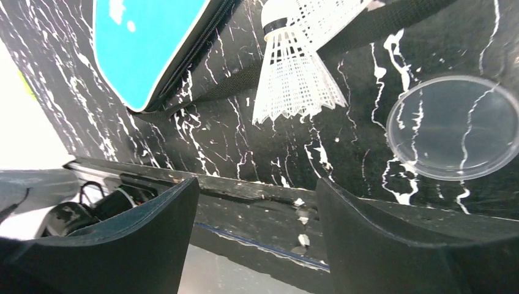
### If the photo were read like a map with north at the top, which of the strap located at (379, 22) or the white feather shuttlecock located at (283, 79) would be further north?
the strap

### If the strap located at (379, 22) were shoved straight away from the white feather shuttlecock located at (283, 79), which way would it slide in the camera's view, left or right?
right

### Taking horizontal pixel position as a number rising toward the right, does the strap located at (379, 22) score lower than the white feather shuttlecock located at (283, 79)?
no

